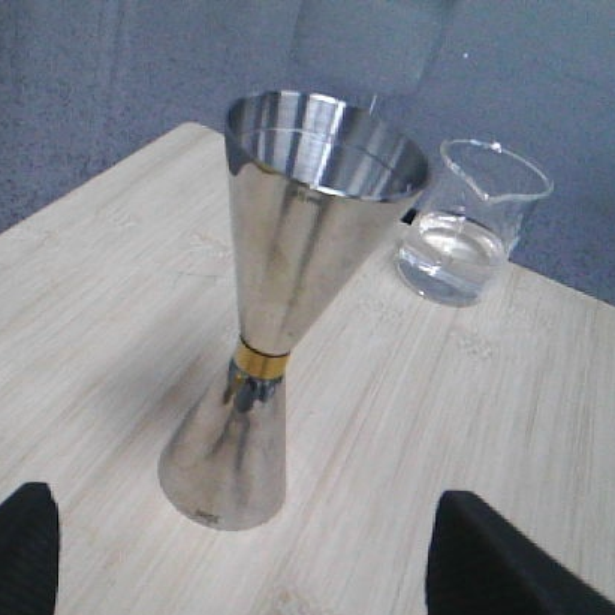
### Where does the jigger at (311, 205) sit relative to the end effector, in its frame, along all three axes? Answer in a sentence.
The move is 13mm to the right, 43mm up and 50mm forward.

